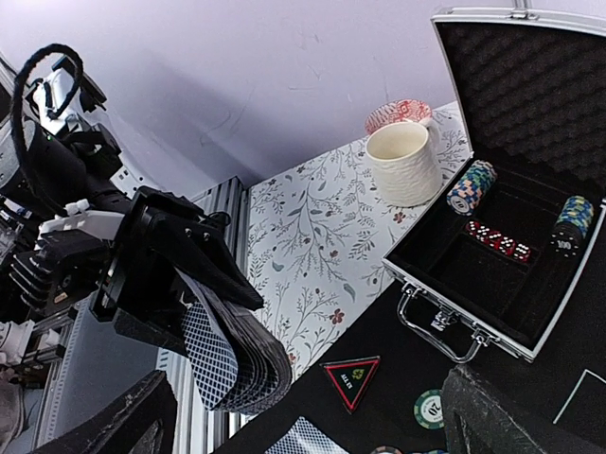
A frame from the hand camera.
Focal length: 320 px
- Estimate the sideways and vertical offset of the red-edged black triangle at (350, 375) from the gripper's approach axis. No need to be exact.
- It's 5 cm right and 19 cm down in the gripper's frame.
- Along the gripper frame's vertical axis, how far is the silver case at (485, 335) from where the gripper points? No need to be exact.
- The up/down move of the end effector in its own frame that lines it up with the silver case at (485, 335) is 12 cm down.
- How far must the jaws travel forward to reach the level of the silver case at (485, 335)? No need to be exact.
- About 13 cm along the axis.
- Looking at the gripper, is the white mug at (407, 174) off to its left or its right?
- Right!
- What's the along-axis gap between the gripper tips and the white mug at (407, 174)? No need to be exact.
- Estimated 33 cm.
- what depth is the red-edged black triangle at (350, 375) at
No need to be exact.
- 32 cm.
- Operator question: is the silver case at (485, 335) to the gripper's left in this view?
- No.
